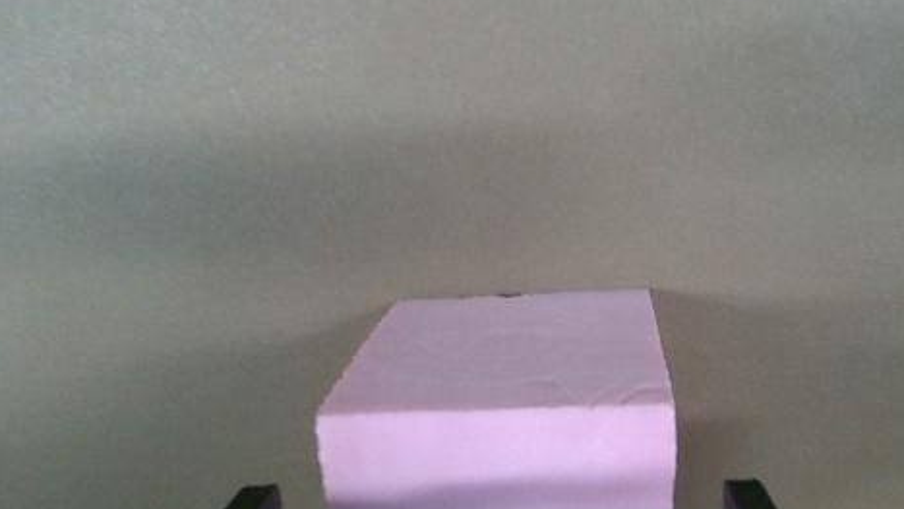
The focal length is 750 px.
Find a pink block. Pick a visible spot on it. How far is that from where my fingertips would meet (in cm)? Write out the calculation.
Where the fingertips would meet: at (507, 492), depth ≈ 16.4 cm
Pink block: at (498, 430), depth ≈ 11.8 cm
Ahead = object depth − fingertip depth = 11.8 − 16.4 = -4.6 cm
Right of the fingertips ≈ 0.2 cm
Down from the fingertips ≈ -2.6 cm
Distance = √(ahead² + right² + down²) = √((-4.6)² + 0.2² + (-2.6)²) = 5.3 cm
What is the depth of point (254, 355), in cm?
18.7
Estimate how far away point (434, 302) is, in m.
0.179
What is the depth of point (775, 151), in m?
0.171
